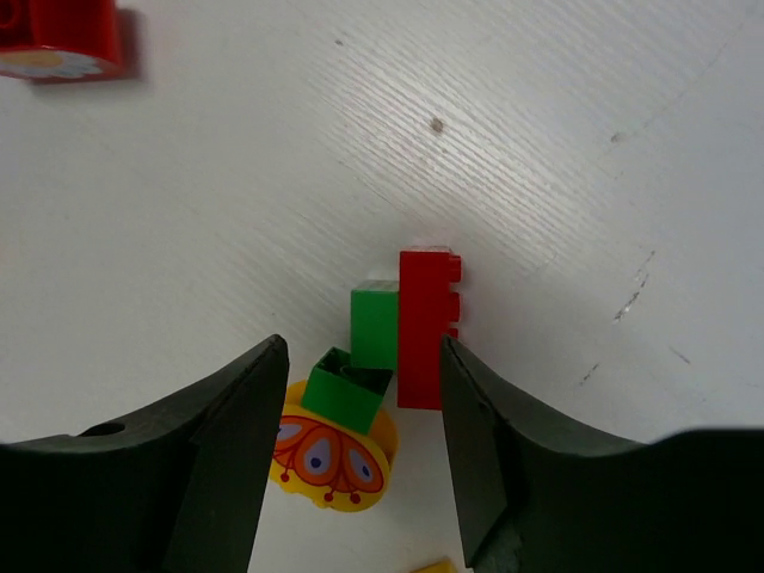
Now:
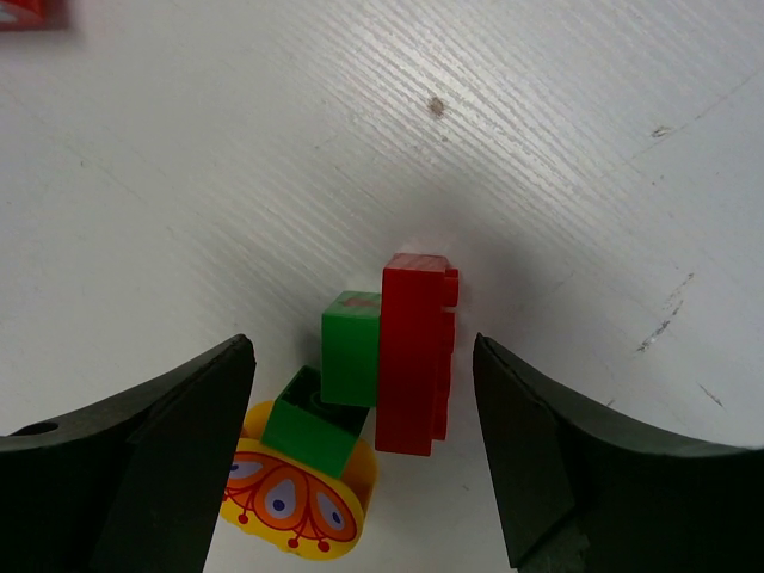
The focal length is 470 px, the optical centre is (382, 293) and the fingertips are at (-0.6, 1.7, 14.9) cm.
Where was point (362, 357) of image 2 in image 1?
[385, 327]
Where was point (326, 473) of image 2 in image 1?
[356, 430]
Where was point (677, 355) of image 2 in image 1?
[648, 321]
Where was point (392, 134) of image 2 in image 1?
[401, 149]
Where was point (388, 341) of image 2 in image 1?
[405, 317]
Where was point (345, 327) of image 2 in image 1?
[370, 302]
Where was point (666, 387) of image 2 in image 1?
[642, 349]
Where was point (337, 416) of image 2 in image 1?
[364, 381]
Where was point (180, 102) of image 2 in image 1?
[230, 132]
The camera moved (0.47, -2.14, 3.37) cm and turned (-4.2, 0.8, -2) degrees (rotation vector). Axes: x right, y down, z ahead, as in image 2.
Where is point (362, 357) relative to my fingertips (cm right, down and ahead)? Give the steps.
Match in image 1: (385, 327)
Lens distortion: small
With the camera's turn undone = (385, 327) rotated by (4.2, -0.8, 2) degrees = (378, 292)
Shift in y = 292 - 357 = -65 px
Pixels from centre = 292 - 293 = -1 px
Depth = (focal length × move down - pixels from centre × move ahead) / shift = (470 × (-2.14) - (-1) × 3.37) / (-65) = (-1005.8 - (-3.37)) / (-65) = -1002.43 / (-65) = 15.4 cm
Right of the camera = (x - centre x) × depth / focal length = (362 - 382) × 15.4 / 470 = -0.7 cm
Down from the camera = (y - centre y) × depth / focal length = (357 - 293) × 15.4 / 470 = 2.1 cm
From the fingertips = (right, down, depth) - fingertips = (-0.7, 2.1, 15.4) - (-0.6, 1.7, 14.9) = (-0.1, 0.4, 0.5) cm
Would the fingertips close on that exact spot? yes
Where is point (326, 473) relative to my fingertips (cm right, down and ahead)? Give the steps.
Match in image 1: (356, 430)
Lens distortion: small
With the camera's turn undone = (356, 430) rotated by (4.2, -0.8, 2) degrees = (346, 392)
Shift in y = 392 - 473 = -81 px
Pixels from centre = 392 - 293 = 99 px
Depth = (focal length × move down - pixels from centre × move ahead) / shift = (470 × (-2.14) - 99 × 3.37) / (-81) = (-1005.8 - 333.63) / (-81) = -1339.43 / (-81) = 16.5 cm
Right of the camera = (x - centre x) × depth / focal length = (326 - 382) × 16.5 / 470 = -2.0 cm
Down from the camera = (y - centre y) × depth / focal length = (473 - 293) × 16.5 / 470 = 6.3 cm
From the fingertips = (right, down, depth) - fingertips = (-2.0, 6.3, 16.5) - (-0.6, 1.7, 14.9) = (-1.4, 4.6, 1.6) cm
Would the fingertips close on that exact spot? no
